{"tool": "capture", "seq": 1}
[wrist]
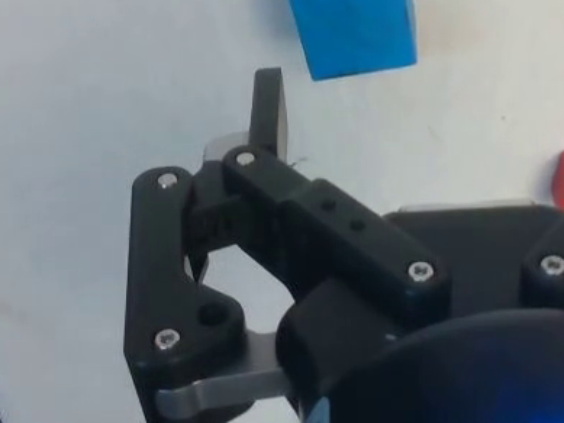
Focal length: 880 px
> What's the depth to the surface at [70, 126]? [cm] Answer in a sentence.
The surface at [70, 126] appears at a camera distance of 49.9 cm.
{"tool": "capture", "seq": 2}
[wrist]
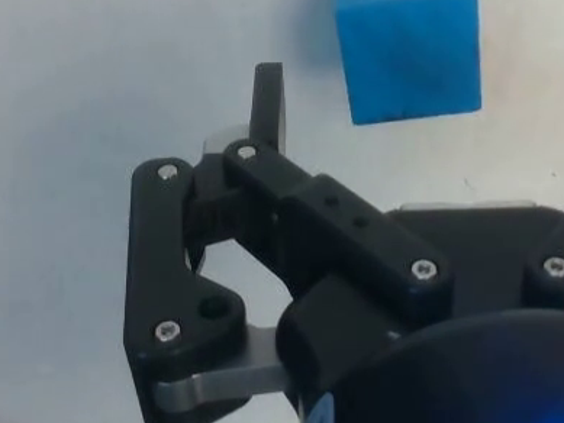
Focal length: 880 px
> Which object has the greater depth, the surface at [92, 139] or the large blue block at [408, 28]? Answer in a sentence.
Between the surface at [92, 139] and the large blue block at [408, 28], the greater distance from the camera belongs to the surface at [92, 139].
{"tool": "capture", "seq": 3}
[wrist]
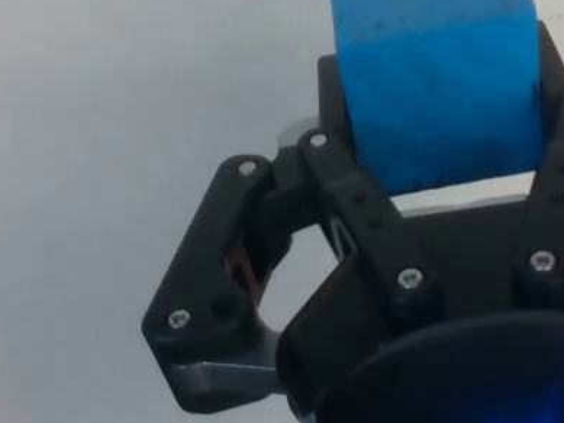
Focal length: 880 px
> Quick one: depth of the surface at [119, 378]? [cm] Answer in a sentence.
From the viewpoint of this photo, the surface at [119, 378] is 59.1 cm away.
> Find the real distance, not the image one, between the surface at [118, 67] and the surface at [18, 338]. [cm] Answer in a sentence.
distance from the surface at [118, 67] to the surface at [18, 338] is roughly 21.2 cm
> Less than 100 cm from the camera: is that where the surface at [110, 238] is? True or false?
true
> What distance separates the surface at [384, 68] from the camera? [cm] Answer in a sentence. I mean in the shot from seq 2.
The depth of the surface at [384, 68] is 31.9 cm.
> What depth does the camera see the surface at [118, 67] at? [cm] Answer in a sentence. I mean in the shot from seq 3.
The camera sees the surface at [118, 67] at a depth of 46.4 cm.
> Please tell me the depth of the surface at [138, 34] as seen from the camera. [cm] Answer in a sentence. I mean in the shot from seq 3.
Judging by eye, the surface at [138, 34] is 45.2 cm from the camera.
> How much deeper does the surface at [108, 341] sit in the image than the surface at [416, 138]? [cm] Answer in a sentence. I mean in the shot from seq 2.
With the surface at [416, 138] set to zero depth, the surface at [108, 341] sits at 9.7 cm.
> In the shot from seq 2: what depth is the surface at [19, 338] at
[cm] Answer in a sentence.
The surface at [19, 338] has a depth from the camera of 49.7 cm.
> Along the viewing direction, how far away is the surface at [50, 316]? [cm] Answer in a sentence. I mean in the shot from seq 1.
The surface at [50, 316] is at a depth of 60.8 cm.
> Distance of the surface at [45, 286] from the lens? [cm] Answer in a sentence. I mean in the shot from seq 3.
The surface at [45, 286] is at a depth of 55.2 cm.
